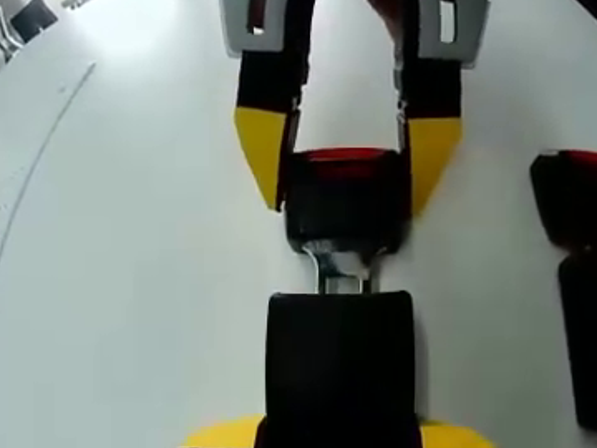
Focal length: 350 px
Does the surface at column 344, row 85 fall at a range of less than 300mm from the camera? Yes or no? Yes
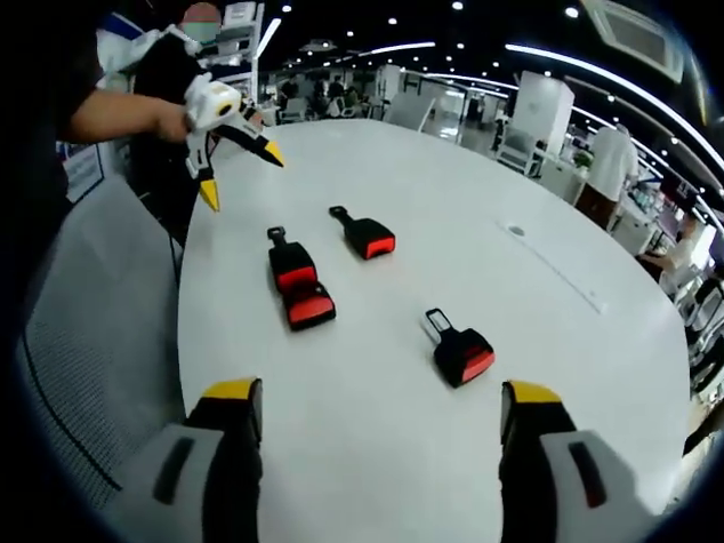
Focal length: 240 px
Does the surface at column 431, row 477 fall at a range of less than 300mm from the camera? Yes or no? Yes
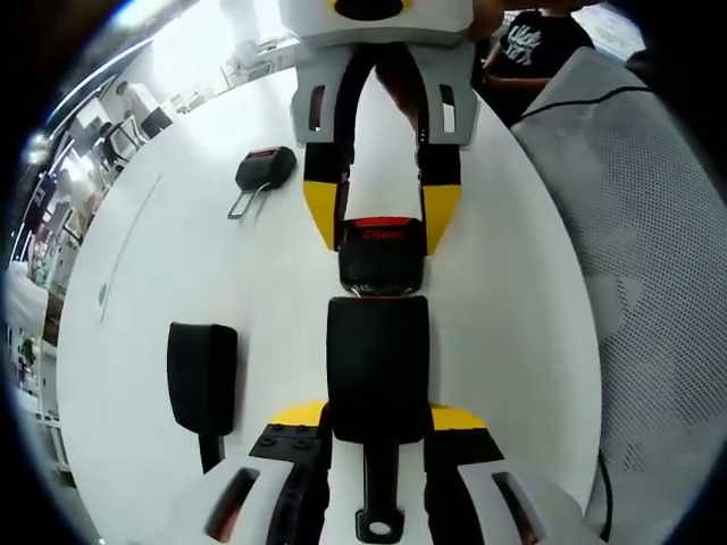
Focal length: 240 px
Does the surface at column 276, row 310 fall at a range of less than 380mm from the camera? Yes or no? Yes
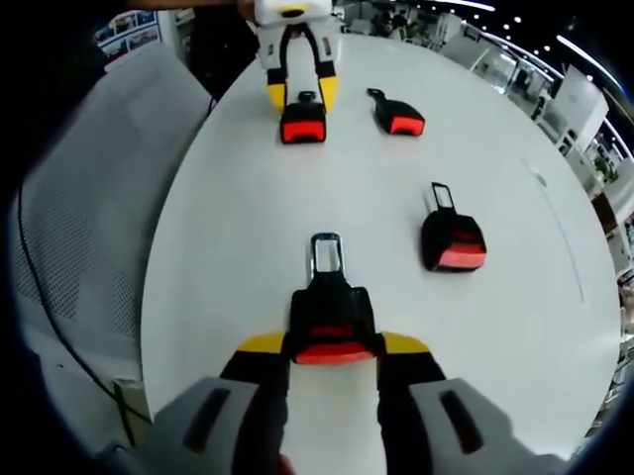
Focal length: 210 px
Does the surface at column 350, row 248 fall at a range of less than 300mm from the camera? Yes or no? Yes
